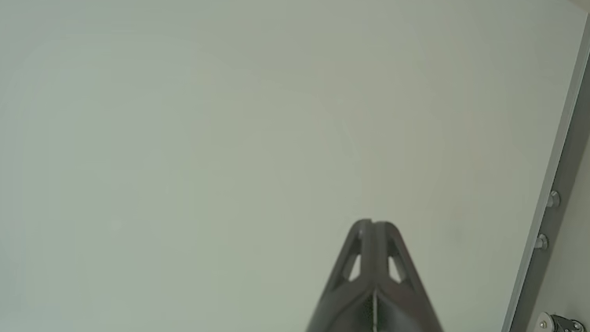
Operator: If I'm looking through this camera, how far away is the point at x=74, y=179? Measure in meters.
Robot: About 0.677 meters.
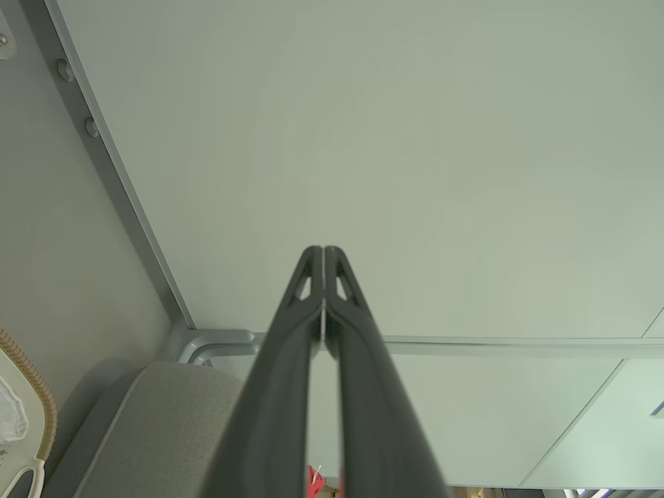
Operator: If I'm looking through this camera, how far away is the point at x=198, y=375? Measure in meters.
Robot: About 0.653 meters.
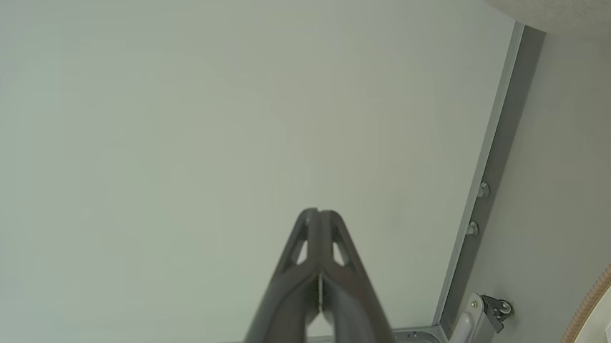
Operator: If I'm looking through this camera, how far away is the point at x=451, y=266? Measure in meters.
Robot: About 0.821 meters.
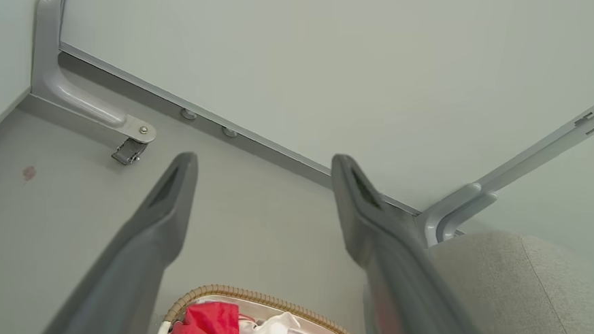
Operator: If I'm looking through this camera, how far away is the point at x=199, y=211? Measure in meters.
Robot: About 0.617 meters.
